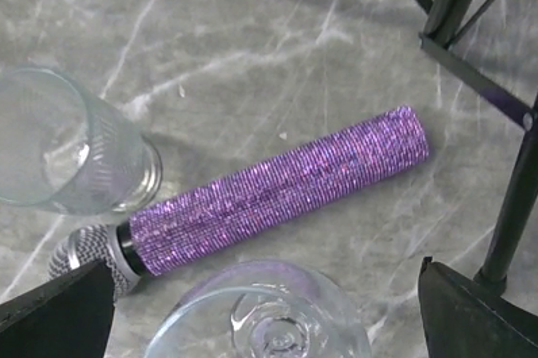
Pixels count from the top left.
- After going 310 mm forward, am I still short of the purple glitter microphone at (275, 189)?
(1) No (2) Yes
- 1
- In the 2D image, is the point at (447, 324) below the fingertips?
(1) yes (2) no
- 1
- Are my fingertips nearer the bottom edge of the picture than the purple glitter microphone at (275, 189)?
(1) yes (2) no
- 1
